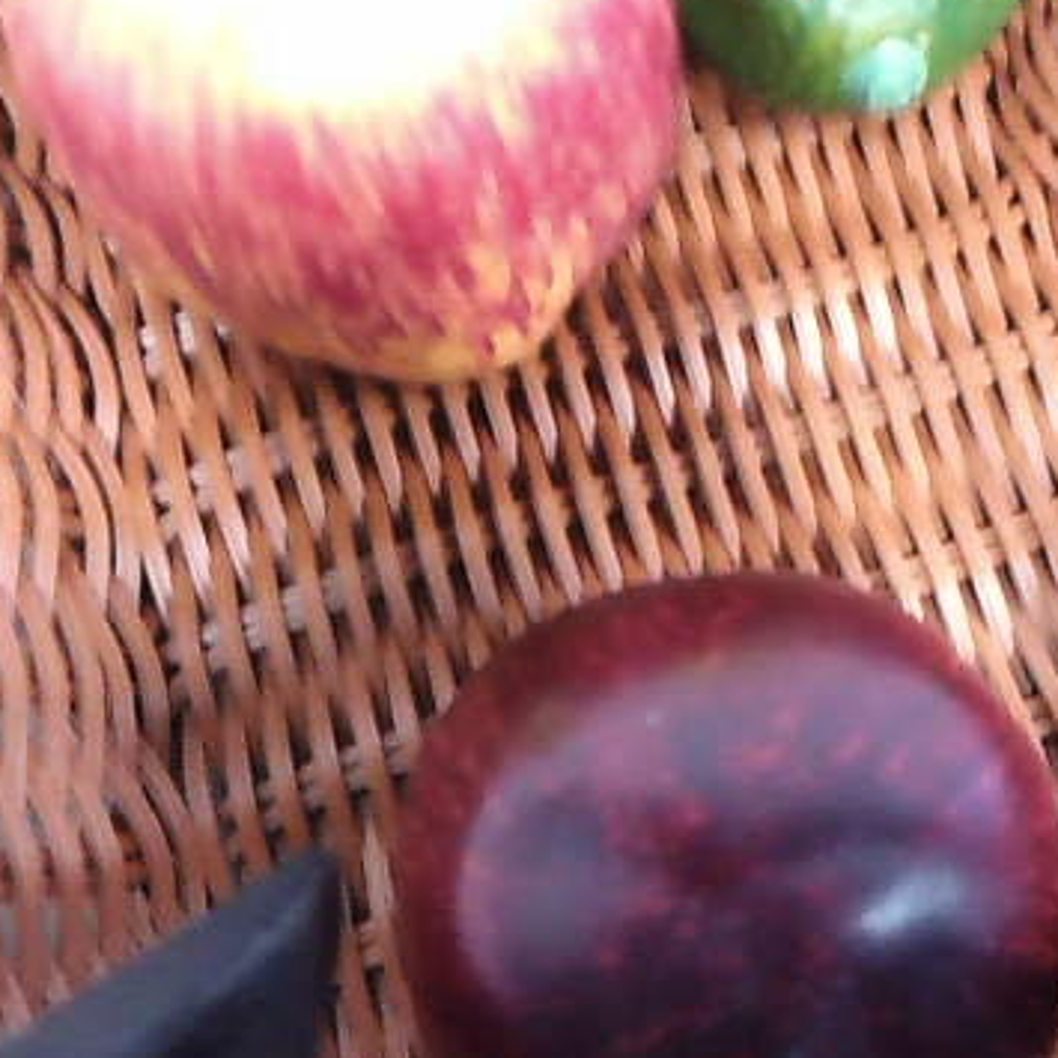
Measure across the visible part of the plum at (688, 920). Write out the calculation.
Physical size: about 5.5 cm
Edge pixels: (415, 1012), (1057, 798)
Apparent size = sqrt((1057 - 415)^2 + (1012 - 798)^2) = 677 px
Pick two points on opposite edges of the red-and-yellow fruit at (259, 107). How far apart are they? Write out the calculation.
Physical size: about 6.7 cm
Edge pixels: (22, 107), (680, 107)
Apparent size = 680 - 22 = 658 px
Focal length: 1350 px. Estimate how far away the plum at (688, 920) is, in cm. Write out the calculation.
Distance from the camera = focal length * physical size / apparent size = 1350 * 5.5 / 677 = 11.0 cm
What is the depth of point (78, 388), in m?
0.176
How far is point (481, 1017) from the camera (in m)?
0.105
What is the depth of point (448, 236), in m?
0.135
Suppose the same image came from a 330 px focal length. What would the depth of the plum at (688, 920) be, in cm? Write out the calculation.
Distance from the camera = focal length * physical size / apparent size = 330 * 5.5 / 677 = 2.7 cm
